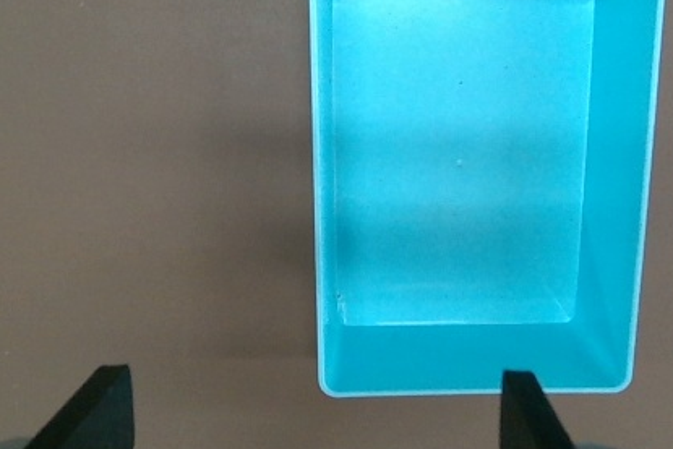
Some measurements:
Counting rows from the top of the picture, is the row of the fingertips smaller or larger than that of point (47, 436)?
smaller
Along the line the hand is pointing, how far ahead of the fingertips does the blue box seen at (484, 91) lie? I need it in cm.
38.4cm
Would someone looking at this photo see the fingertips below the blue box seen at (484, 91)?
yes
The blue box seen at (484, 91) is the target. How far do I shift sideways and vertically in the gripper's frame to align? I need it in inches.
4.6in to the right, 2.9in up
